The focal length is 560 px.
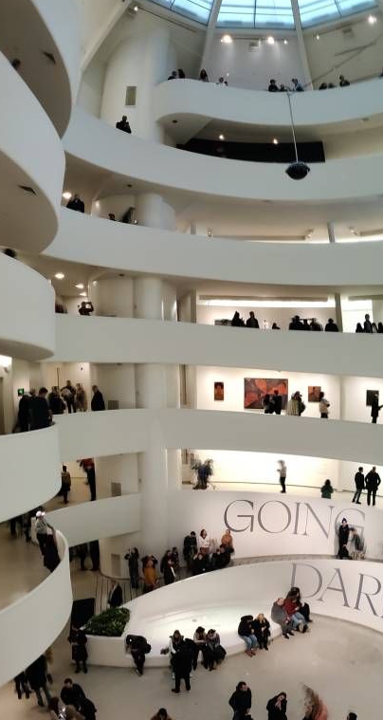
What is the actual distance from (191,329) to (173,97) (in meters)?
9.32

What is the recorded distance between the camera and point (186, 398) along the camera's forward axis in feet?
79.2

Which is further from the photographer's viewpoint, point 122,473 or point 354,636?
point 122,473

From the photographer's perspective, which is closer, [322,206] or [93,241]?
[93,241]

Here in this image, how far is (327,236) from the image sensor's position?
2465 cm

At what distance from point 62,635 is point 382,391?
13796mm

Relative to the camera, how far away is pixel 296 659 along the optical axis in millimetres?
14838

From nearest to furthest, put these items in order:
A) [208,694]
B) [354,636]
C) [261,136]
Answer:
[208,694], [354,636], [261,136]

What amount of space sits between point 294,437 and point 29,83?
1362cm

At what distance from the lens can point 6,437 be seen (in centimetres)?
833

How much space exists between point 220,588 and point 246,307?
1141 centimetres

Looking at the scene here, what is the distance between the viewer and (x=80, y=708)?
11.6 m

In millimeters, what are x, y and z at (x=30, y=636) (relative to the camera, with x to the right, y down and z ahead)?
(-2572, 4426, 9009)

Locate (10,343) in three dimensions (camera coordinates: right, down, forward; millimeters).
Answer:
(-3290, -296, 10214)

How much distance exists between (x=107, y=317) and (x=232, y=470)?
9.00 meters

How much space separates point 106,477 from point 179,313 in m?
7.88

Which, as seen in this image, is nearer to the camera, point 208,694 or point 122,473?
point 208,694

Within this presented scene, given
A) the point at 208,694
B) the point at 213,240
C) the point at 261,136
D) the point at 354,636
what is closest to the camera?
the point at 208,694

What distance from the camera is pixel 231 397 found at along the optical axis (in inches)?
935

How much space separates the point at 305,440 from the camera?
64.7 feet

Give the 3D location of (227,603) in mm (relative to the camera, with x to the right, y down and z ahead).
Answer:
(1142, 7839, 18126)

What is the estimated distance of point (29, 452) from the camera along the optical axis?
9.06 m

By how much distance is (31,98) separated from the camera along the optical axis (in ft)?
27.2
